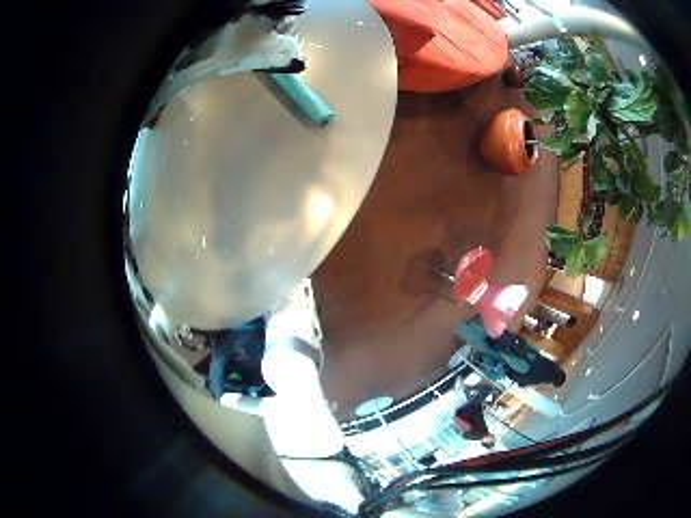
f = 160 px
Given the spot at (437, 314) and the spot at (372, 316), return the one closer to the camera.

The spot at (372, 316)

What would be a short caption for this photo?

Fisheye view of a colorful indoor lounge

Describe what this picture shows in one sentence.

A fisheye view of an indoor space with a brown floor shows a large pale table, a bright orange-red piece of furniture, a rounded orange pot-like object, a leafy green plant and a red and pink chair.

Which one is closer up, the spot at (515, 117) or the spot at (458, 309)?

The spot at (515, 117)

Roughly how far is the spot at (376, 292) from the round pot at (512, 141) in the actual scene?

1.66 meters

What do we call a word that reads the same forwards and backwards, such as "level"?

It is called a palindrome.

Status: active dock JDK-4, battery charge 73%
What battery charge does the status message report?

73%

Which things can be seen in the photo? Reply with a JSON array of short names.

["pale table", "orange-red furniture", "orange pot-like object", "green leafy plant", "red and pink chair", "brown floor", "dark cables"]

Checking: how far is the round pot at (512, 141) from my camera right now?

1.10 meters

